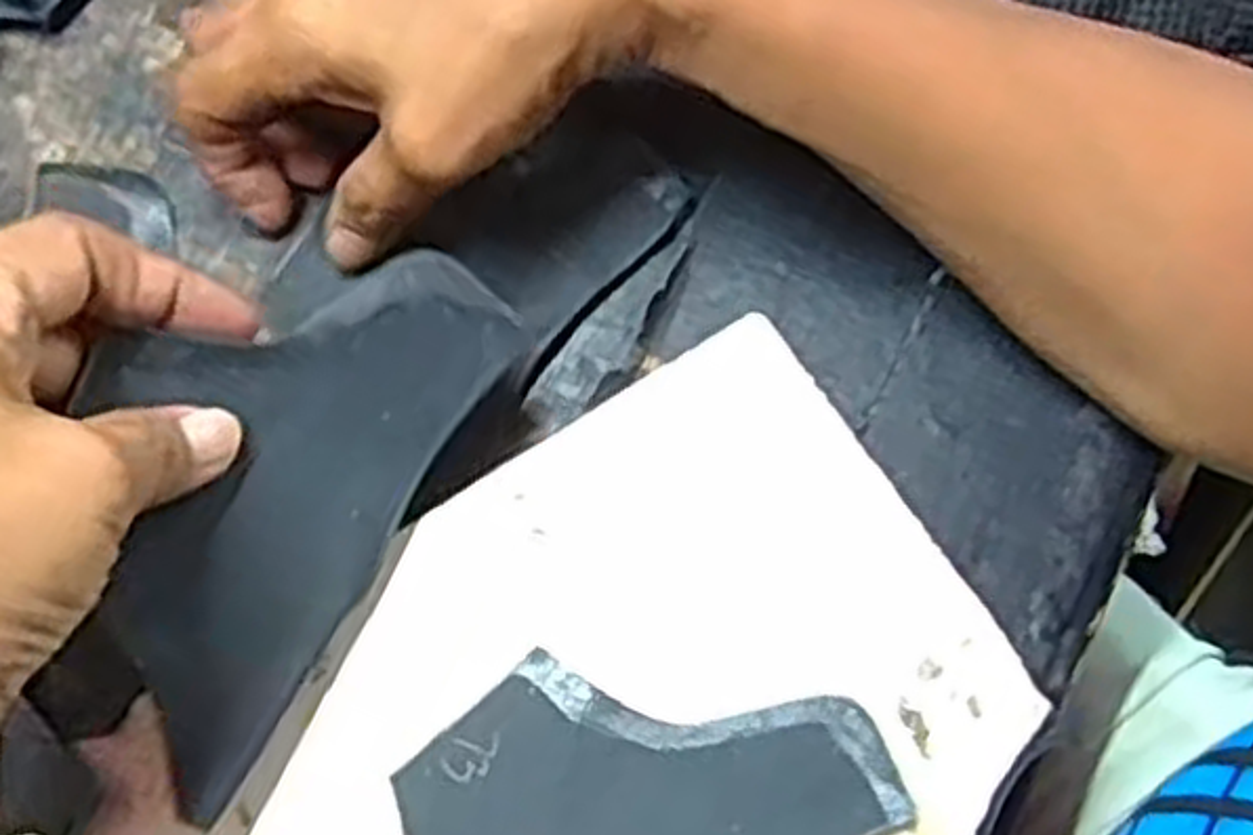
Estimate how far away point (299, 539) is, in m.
0.318
